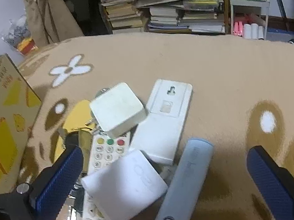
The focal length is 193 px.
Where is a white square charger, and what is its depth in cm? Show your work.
Position in the image: (117, 109)
Opposite edges: (105, 91), (130, 130)
Size in pixels = √((130 - 105)² + (130 - 91)²) = 46 px
True size ≈ 5.1 cm
Distance from the camera = focal length · true size / size in pixels = 193 · 5.1 / 46 = 21.4 cm
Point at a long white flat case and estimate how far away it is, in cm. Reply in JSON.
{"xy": [166, 121], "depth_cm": 21.0}
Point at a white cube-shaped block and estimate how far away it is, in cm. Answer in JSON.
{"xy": [125, 188], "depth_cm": 14.3}
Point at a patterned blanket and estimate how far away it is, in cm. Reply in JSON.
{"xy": [228, 77], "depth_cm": 25.8}
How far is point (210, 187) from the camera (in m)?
0.164
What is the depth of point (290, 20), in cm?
98.1
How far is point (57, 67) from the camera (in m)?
0.359
